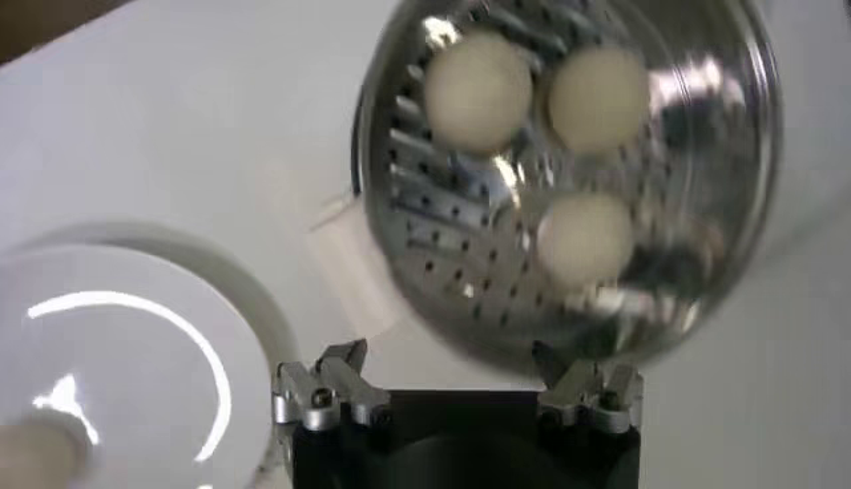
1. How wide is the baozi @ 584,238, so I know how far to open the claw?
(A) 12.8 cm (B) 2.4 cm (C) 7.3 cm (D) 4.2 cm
(C) 7.3 cm
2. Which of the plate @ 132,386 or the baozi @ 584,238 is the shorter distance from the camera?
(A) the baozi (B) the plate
(A) the baozi
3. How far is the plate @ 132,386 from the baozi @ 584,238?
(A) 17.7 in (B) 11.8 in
(A) 17.7 in
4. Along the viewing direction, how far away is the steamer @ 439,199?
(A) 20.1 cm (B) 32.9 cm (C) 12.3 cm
(B) 32.9 cm
